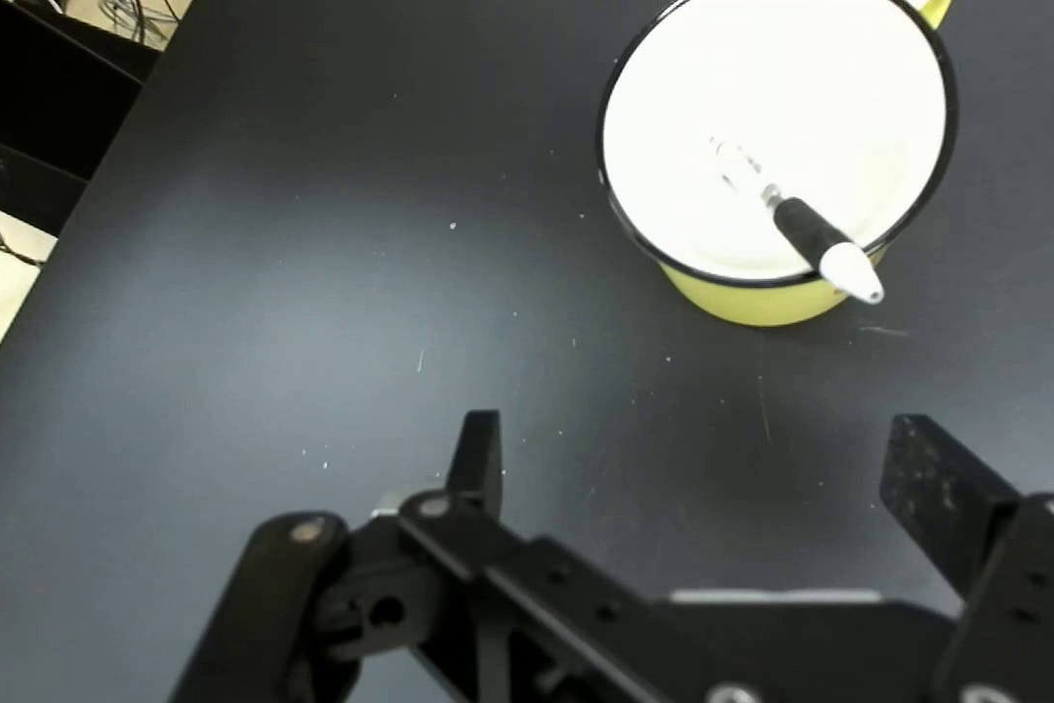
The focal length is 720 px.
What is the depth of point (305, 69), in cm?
35.9
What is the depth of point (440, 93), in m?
0.33
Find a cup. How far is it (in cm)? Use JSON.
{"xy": [804, 79], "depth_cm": 20.6}
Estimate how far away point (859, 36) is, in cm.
19.8
